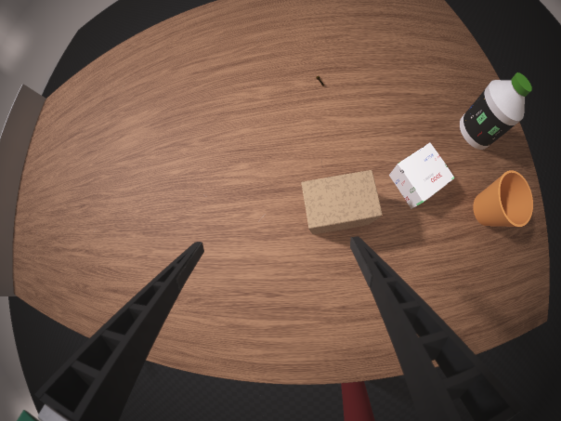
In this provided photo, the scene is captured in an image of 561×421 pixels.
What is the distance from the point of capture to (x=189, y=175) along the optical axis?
1.225 feet

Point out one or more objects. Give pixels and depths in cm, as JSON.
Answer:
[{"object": "box", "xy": [341, 202], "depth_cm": 23.7}, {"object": "cup", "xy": [510, 199], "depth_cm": 23.3}, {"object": "bottle", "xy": [495, 111], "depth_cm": 20.6}]

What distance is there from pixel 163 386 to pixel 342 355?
1440 millimetres

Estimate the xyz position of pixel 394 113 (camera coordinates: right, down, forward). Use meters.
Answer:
(0.182, -0.154, 0.327)

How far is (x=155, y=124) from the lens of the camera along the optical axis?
1.358 feet

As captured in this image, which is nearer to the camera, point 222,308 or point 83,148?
point 222,308

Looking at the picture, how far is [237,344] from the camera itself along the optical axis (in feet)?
1.016

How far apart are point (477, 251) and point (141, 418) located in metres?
2.121

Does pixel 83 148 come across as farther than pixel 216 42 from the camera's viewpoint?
Yes

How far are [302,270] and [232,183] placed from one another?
0.543ft

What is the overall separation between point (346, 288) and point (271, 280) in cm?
10.4

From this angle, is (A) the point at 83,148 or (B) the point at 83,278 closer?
(B) the point at 83,278

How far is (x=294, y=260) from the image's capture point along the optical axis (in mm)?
317

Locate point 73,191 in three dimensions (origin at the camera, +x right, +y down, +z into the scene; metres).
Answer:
(-0.529, -0.044, 0.442)

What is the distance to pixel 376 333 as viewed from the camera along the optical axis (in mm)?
278

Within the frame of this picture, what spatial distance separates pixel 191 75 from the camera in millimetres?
421

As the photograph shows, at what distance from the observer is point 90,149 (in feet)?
1.488

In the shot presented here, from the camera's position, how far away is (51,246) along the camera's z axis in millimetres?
435
